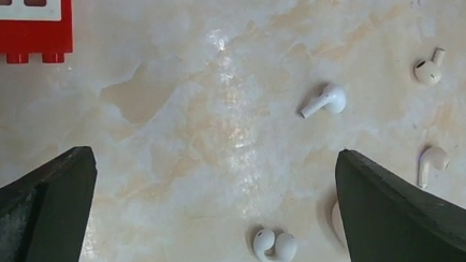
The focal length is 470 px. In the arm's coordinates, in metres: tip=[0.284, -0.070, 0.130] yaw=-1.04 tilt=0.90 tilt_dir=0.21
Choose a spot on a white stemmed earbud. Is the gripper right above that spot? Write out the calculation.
White stemmed earbud: pixel (265, 242)
Spot straight below the gripper: (134, 131)
Gap right in the picture ≈ 0.081 m
Gap up in the picture ≈ -0.071 m
Picture right, in the arm's axes = (cos(yaw), sin(yaw)) = (cos(-1.04), sin(-1.04)) = (0.506, -0.862)
Picture up, in the arm's axes = (-sin(yaw), cos(yaw)) = (0.862, 0.506)
Move = gap right × picture right + gap up × picture up = 0.081 × (0.506, -0.862) + (-0.071) × (0.862, 0.506) = (-0.020, -0.106) m
Target = tip + move = (0.284, -0.070) + (-0.020, -0.106) = (0.264, -0.176) m
Length of the move = √((-0.020)² + (-0.106)²) = 0.108 m
Lined up (within 0.02 m)? 0.108 ≥ 0.02, so no
